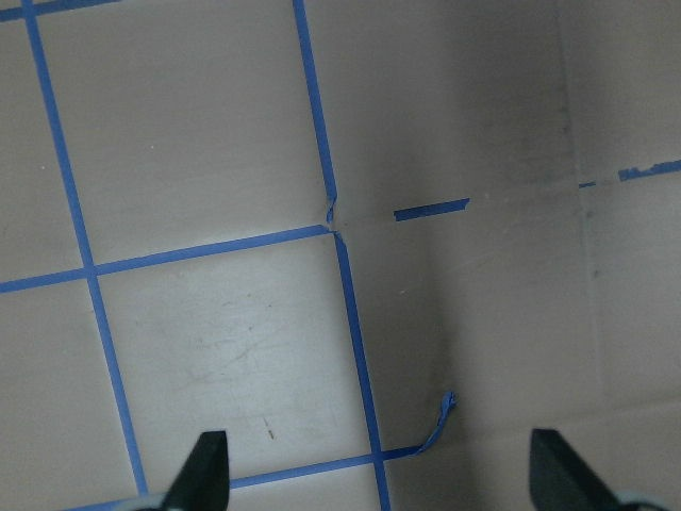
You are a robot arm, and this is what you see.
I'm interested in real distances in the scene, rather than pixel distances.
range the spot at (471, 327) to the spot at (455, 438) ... 11.8 cm
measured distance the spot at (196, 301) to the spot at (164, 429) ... 13.6 cm
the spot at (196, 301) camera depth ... 48.0 cm
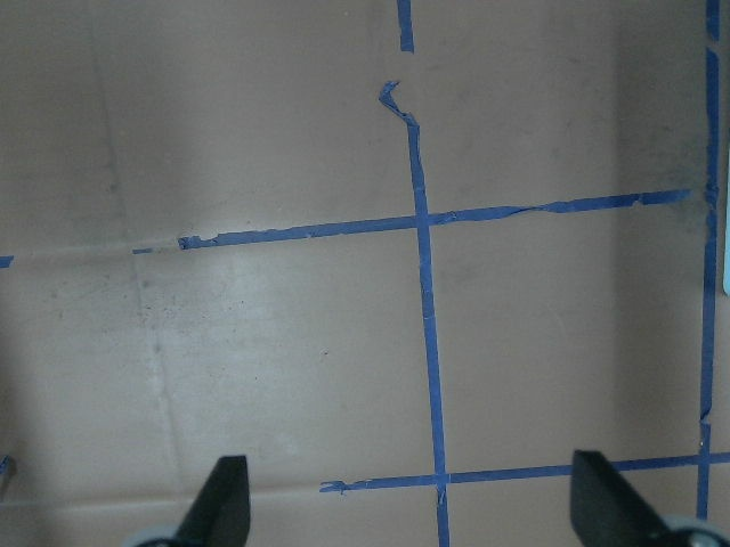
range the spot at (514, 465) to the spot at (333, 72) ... 38.1 cm
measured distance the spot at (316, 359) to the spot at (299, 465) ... 10.6 cm
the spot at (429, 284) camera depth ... 45.4 cm
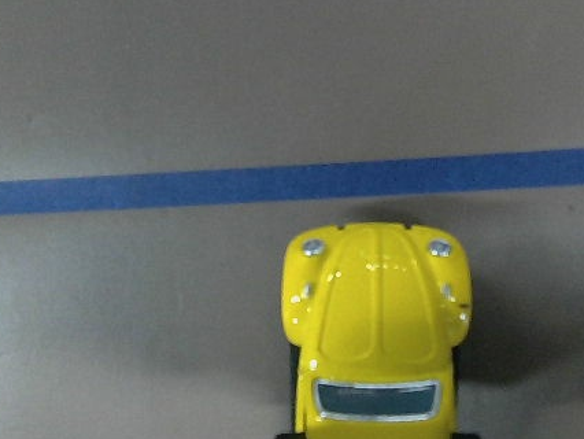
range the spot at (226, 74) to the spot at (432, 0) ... 6.2 cm
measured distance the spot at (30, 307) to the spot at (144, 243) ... 4.3 cm
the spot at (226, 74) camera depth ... 18.6 cm
